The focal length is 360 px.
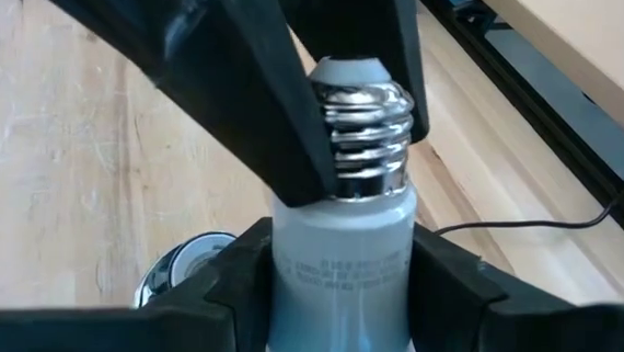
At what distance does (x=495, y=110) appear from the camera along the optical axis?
0.386 metres

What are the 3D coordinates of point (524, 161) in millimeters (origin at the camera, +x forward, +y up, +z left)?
(349, 14, -209)

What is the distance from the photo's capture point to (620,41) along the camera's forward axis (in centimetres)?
38.7

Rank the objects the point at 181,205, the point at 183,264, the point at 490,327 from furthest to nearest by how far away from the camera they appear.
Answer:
the point at 181,205 > the point at 183,264 > the point at 490,327

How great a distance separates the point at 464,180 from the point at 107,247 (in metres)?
0.289

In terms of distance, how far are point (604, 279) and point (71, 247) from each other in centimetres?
39.0

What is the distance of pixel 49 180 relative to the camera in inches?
9.60

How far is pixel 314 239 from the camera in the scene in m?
0.071

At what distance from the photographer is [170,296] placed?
0.200 feet

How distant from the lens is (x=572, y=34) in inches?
14.84

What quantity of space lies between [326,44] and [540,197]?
312 mm

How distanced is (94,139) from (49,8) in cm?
18.2

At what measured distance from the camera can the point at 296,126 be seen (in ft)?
0.198

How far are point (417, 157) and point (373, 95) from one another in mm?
270

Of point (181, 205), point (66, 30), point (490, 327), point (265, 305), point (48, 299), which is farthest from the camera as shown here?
point (66, 30)

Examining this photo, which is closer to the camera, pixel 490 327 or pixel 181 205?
pixel 490 327

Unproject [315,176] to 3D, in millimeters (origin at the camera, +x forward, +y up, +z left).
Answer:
(66, 0, -1)

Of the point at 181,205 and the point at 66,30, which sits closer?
the point at 181,205

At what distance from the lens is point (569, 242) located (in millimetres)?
297

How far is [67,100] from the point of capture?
0.285m

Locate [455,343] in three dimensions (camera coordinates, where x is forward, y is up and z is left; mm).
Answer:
(70, -33, -29)

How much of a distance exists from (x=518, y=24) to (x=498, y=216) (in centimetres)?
25.2
